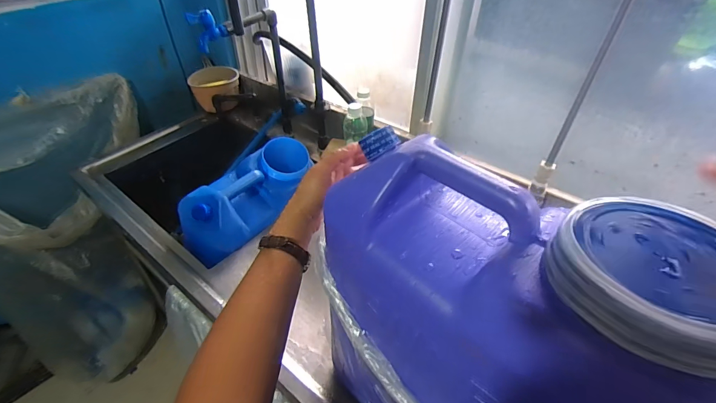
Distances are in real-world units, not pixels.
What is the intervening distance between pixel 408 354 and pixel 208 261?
1.791 feet

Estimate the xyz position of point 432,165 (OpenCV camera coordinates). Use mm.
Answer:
(64, -32, 321)

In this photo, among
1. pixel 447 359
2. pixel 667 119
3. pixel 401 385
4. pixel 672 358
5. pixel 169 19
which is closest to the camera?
pixel 672 358

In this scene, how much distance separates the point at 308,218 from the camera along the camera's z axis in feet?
1.365

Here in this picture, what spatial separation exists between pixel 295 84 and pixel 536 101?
0.673 m

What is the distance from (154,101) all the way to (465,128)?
3.539 ft

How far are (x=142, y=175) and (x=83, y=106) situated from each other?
35.5cm

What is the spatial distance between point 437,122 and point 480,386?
75.2 centimetres

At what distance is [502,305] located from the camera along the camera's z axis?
0.857 feet

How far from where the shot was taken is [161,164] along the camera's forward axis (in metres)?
1.105

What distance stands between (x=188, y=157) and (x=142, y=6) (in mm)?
520

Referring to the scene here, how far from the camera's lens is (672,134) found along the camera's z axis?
68.0cm

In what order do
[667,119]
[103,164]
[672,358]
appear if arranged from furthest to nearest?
[103,164] > [667,119] > [672,358]

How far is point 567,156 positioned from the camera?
2.669 feet

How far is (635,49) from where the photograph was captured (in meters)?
0.650

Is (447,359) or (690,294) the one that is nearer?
(690,294)

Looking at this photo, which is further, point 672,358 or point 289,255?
point 289,255

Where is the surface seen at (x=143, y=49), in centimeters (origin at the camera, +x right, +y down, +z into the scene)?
(-73.9, -52.3, 119.2)

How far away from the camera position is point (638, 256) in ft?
0.786

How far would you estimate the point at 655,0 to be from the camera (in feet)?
1.976

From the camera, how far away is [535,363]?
251 mm

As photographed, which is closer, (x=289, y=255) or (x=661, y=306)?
(x=661, y=306)

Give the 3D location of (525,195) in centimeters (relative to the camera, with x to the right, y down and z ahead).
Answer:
(12.9, -0.5, 29.1)
